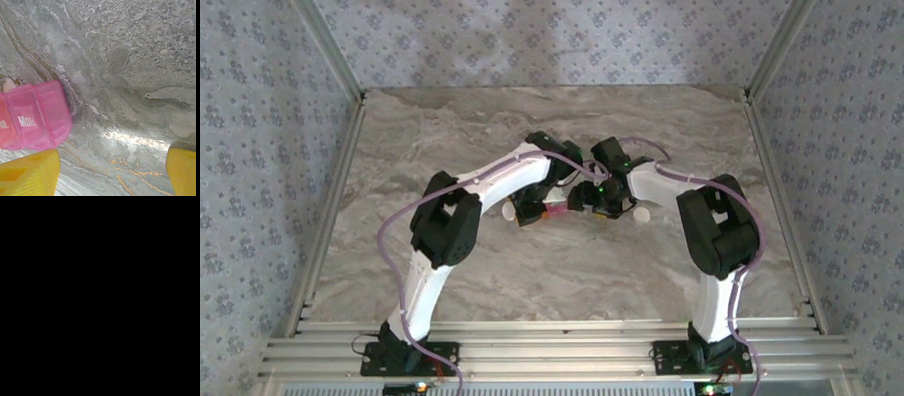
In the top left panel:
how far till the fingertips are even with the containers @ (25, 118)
14 millimeters
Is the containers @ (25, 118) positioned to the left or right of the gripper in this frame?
Left
